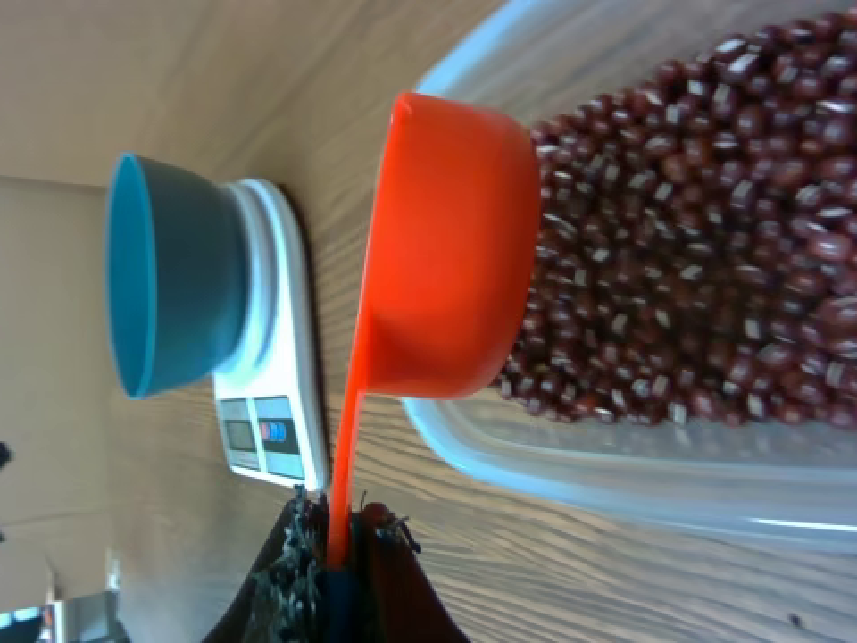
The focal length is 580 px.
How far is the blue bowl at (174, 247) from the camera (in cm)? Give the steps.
Real size ~ 13.7 cm
Edges: (172, 166), (182, 384)
Apparent size = sqrt((182 - 172)**2 + (384 - 166)**2) = 218 px
Depth = focal length * real size / apparent size = 580 * 13.7 / 218 = 36.4 cm
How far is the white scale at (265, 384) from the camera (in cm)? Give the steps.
Real size ~ 21.3 cm
Edges: (246, 179), (276, 483)
Apparent size = sqrt((276 - 246)**2 + (483 - 179)**2) = 305 px
Depth = focal length * real size / apparent size = 580 * 21.3 / 305 = 40.5 cm
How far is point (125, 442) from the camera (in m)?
0.95
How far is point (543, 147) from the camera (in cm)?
17.6
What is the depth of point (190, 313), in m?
0.34
